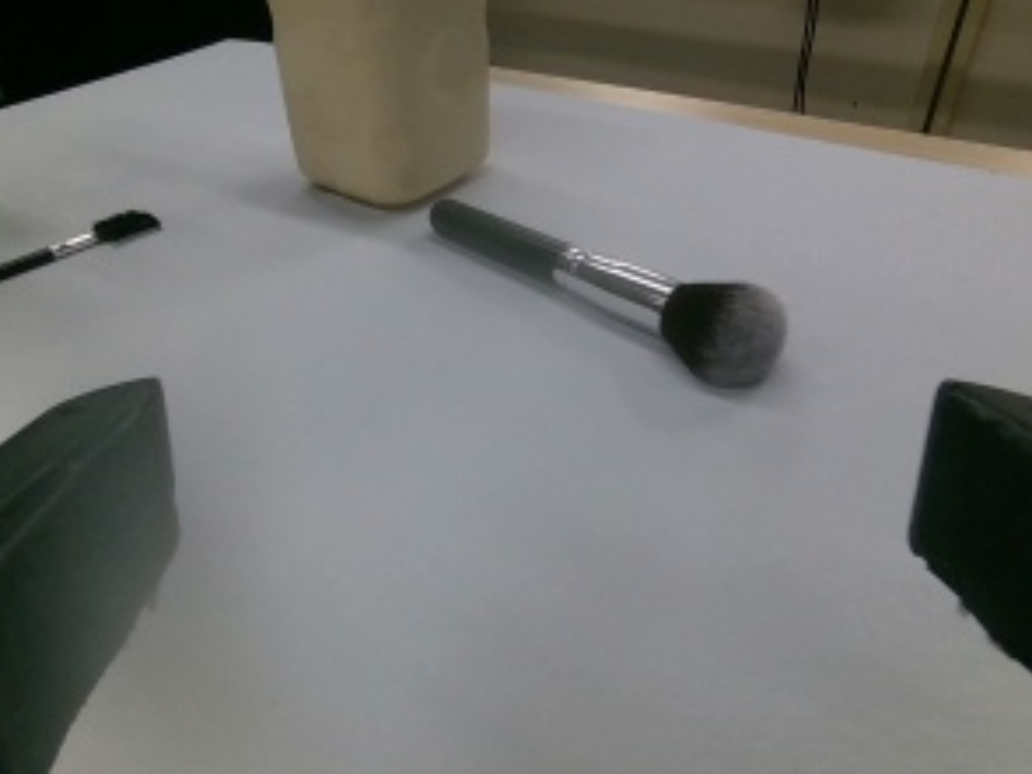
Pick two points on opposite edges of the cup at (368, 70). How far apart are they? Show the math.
Physical span ≈ 9.6 cm
Edge pixels: (282, 74), (489, 65)
Apparent span = √((489 − 282)² + (74 − 65)²) = 207 px
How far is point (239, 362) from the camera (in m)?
0.27
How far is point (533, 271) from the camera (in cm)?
30.0
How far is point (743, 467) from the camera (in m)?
0.22
